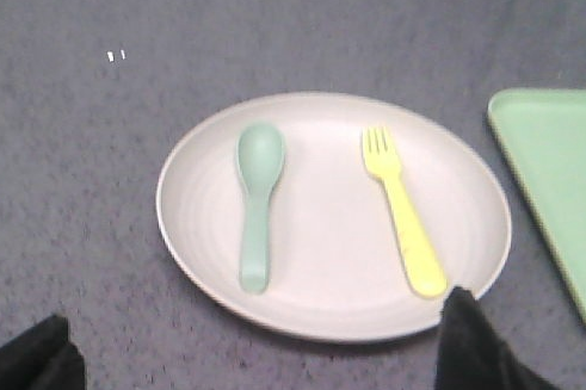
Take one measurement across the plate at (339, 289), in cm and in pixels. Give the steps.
Actual size: about 21.9 cm
Edge pixels: (156, 195), (510, 239)
Size in pixels = sqrt((510 - 156)^2 + (239 - 195)^2) = 357 px
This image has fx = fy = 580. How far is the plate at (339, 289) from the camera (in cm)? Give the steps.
Depth = focal length * actual size / size in pixels = 580 * 21.9 / 357 = 35.6 cm
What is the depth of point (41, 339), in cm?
9.2
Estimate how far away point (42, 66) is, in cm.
51.3
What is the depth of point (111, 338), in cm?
33.0
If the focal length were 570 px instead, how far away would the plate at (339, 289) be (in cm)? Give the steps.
Depth = focal length * actual size / size in pixels = 570 * 21.9 / 357 = 35.0 cm
